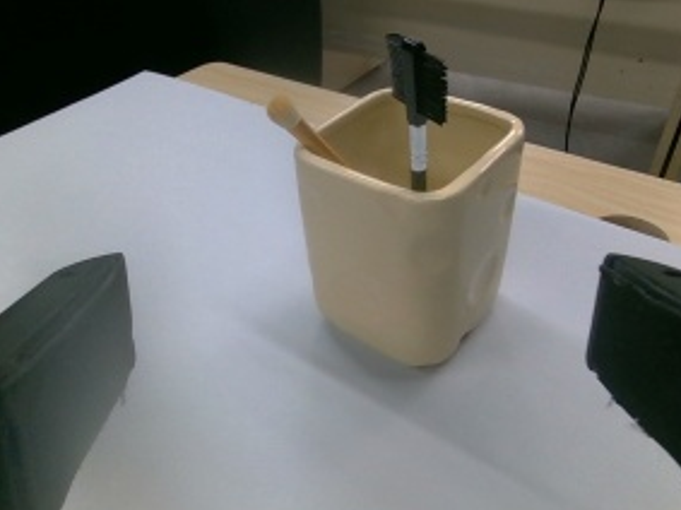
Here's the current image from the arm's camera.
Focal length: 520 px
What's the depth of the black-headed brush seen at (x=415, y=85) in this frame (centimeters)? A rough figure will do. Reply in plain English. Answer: Seen from the camera, the black-headed brush seen at (x=415, y=85) lies at a depth of 16 centimetres.
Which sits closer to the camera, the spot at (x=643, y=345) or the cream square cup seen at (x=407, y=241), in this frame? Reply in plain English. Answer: From the camera's viewpoint, the closer of the spot at (x=643, y=345) and the cream square cup seen at (x=407, y=241) is the spot at (x=643, y=345).
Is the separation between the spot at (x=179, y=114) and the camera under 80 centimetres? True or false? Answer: True
